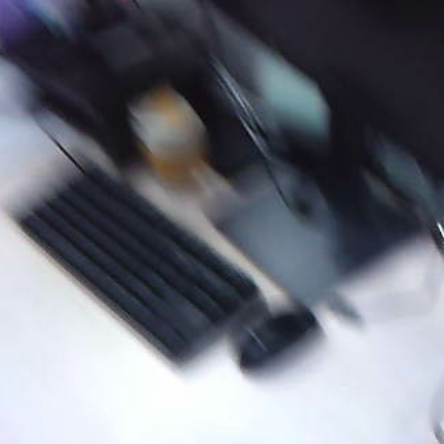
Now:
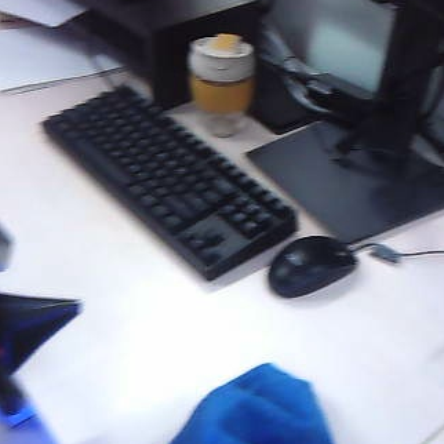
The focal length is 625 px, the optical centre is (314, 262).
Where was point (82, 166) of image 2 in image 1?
[44, 254]
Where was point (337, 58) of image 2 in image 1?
[287, 97]
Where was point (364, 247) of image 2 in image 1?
[326, 307]
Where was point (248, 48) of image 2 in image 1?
[193, 113]
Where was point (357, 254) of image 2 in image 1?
[320, 313]
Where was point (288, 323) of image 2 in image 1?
[255, 404]
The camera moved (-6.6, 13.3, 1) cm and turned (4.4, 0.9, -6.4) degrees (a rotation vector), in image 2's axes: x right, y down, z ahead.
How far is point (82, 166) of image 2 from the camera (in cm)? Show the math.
Match in image 1: (44, 254)
Lens distortion: small
Without the rotation = (44, 254) rotated by (-4.4, -0.9, 6.4) degrees = (32, 271)
Disparity in y = 271 - 166 = 105 px
Pixels from centre = 271 - 262 = 9 px
Depth = (focal length * move down - pixels from centre * move ahead) / disparity = (625 * 13.3 - 9 * 1) / 105 = (8312.5 - 9) / 105 = 8303.5 / 105 = 79.1 cm
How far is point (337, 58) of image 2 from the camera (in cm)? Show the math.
Match in image 1: (287, 97)
Lens distortion: small
Without the rotation = (287, 97) rotated by (-4.4, -0.9, 6.4) degrees = (293, 145)
Disparity in y = 145 - 58 = 87 px
Pixels from centre = 145 - 262 = -117 px
Depth = (focal length * move down - pixels from centre * move ahead) / disparity = (625 * 13.3 - (-117) * 1) / 87 = (8312.5 - (-117)) / 87 = 8429.5 / 87 = 96.9 cm
